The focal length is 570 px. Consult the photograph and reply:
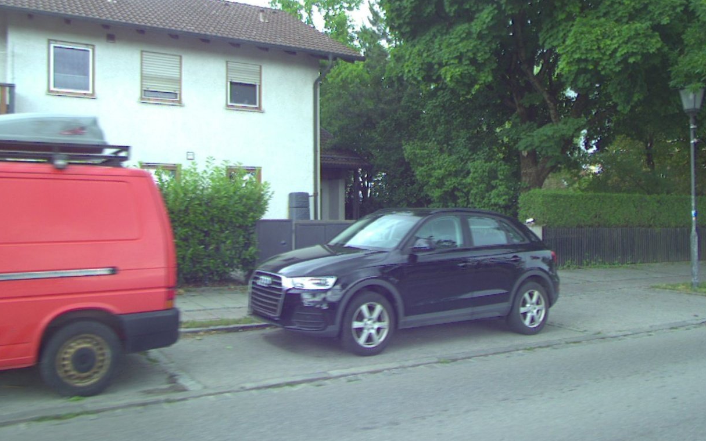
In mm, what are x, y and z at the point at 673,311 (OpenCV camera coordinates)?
(4991, 1372, 9658)

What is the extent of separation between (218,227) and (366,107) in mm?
13098

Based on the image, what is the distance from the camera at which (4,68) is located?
40.0ft

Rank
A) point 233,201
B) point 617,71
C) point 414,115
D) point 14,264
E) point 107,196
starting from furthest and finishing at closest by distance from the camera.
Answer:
point 414,115 > point 617,71 > point 233,201 > point 107,196 > point 14,264

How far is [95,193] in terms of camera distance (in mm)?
4652

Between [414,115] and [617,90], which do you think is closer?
[617,90]

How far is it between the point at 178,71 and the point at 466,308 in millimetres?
10580

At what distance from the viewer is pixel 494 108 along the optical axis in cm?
2144

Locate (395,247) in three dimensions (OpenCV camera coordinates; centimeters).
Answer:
(47, 29, 663)

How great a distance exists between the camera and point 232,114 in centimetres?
1528

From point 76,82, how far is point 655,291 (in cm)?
1338

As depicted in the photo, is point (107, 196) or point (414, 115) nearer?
point (107, 196)

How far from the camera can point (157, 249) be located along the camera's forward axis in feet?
16.0

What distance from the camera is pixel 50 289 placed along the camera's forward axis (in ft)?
14.2

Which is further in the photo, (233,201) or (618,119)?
(618,119)

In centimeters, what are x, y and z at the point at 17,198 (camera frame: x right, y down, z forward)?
(-268, -16, 430)

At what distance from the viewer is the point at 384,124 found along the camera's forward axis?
19.9 metres

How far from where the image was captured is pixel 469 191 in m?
17.7

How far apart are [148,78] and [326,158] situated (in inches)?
307

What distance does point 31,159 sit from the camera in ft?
15.1

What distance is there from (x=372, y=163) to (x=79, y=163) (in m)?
16.4

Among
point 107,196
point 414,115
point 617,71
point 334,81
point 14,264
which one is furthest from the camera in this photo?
point 334,81

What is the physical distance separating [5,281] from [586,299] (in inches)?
367
